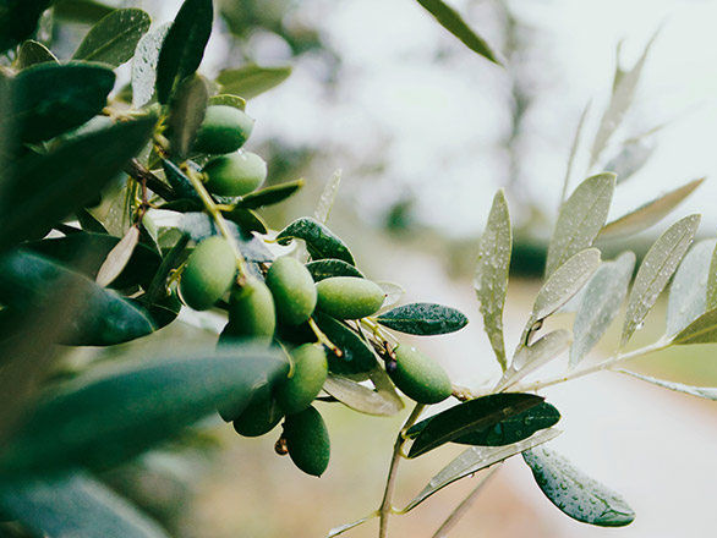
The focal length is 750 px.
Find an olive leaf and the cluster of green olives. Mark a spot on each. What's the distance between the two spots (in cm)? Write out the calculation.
Olive leaf: pixel (494, 274), depth ≈ 23.4 cm
Cluster of green olives: pixel (285, 311), depth ≈ 19.8 cm
Difference in the image plane ≈ 6.1 cm
Depth difference = 23.4 - 19.8 = 3.6 cm
Straight-line distance = sqrt(difference in the image plane^2 + depth difference^2) = sqrt(6.1^2 + 3.6^2) = 7.1 cm
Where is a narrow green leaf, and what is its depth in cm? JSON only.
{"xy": [136, 406], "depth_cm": 11.3}
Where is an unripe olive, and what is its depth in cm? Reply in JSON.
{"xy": [208, 273], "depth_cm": 18.2}
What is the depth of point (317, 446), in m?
0.215
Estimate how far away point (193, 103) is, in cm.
18.0
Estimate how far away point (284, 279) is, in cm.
19.7
